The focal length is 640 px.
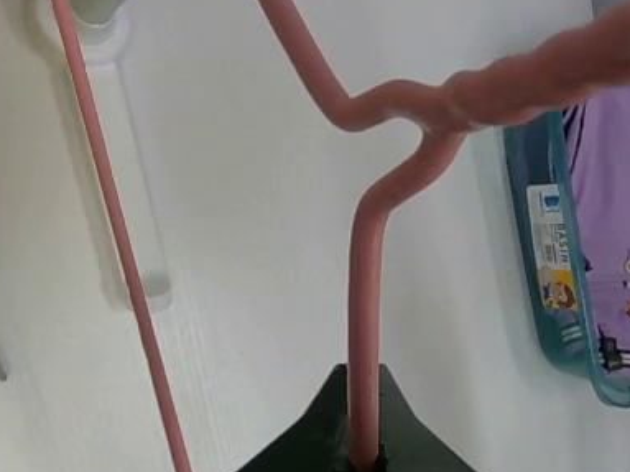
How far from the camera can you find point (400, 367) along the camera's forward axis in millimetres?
566

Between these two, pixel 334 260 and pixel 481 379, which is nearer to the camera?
pixel 334 260

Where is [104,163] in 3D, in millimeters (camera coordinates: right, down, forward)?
(-132, -45, 419)

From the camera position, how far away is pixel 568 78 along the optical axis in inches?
3.70

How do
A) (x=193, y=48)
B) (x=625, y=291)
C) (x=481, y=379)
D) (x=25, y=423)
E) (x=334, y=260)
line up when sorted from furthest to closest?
(x=625, y=291) > (x=481, y=379) > (x=334, y=260) > (x=193, y=48) > (x=25, y=423)

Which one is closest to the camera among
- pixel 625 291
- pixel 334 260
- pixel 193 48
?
pixel 193 48

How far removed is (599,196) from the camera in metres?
0.652

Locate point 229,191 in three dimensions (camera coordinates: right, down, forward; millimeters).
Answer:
(-63, -32, 487)

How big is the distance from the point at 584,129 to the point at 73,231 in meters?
0.467

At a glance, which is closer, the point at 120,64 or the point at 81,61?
the point at 81,61

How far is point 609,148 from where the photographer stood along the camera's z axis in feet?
2.089

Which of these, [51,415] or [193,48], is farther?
[193,48]

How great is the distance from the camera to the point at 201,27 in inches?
19.08

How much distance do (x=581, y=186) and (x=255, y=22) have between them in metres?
0.356

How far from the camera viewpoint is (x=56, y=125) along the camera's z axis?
1.390ft

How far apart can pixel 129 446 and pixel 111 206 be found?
16.1 centimetres

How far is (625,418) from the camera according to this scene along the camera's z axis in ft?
2.492

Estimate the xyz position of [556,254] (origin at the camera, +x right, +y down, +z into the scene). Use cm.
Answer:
(23.5, 1.8, 61.0)

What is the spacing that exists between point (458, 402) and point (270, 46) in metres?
0.361

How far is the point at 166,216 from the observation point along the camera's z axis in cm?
46.0

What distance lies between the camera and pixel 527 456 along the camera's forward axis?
65.4 cm

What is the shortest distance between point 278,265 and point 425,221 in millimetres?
161

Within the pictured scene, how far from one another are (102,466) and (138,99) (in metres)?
0.248
